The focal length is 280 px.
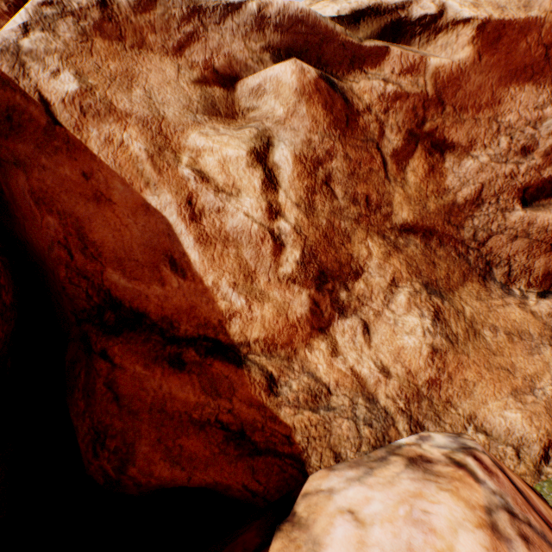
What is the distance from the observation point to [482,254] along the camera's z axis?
620 centimetres

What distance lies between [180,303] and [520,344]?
707cm

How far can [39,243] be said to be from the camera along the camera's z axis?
14.0 feet

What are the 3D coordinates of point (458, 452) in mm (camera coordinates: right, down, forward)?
(3075, 2973, 4652)

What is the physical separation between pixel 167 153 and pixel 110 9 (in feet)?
8.69

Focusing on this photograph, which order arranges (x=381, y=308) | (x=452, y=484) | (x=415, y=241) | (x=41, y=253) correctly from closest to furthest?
(x=452, y=484), (x=41, y=253), (x=381, y=308), (x=415, y=241)

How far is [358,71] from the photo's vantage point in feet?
17.0

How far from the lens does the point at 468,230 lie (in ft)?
19.9

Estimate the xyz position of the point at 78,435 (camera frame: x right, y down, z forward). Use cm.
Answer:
(-277, 223, 387)

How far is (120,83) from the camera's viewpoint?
4648mm

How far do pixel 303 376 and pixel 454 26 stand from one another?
6.91 metres

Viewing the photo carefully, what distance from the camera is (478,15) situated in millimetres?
4918

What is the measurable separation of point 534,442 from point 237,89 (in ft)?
29.3

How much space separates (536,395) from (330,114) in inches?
274

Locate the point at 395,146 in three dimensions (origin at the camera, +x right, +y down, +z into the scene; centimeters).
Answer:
(238, -259, 550)

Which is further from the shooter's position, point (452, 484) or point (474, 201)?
point (474, 201)

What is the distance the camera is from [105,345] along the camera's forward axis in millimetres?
4051

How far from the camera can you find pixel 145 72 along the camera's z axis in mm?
4855

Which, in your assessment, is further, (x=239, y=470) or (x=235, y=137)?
(x=235, y=137)

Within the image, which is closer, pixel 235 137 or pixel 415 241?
pixel 235 137

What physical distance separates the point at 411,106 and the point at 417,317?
13.4ft

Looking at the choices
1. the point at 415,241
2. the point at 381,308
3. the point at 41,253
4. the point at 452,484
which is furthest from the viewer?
the point at 415,241

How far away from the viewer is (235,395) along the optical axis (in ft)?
14.4
